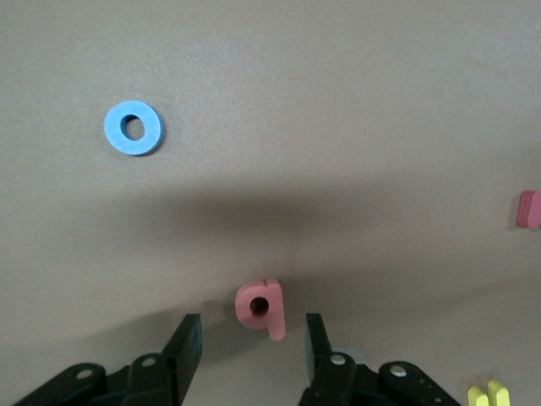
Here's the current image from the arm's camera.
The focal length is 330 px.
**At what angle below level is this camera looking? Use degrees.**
78 deg

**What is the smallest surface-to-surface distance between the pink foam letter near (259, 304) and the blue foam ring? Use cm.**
8 centimetres

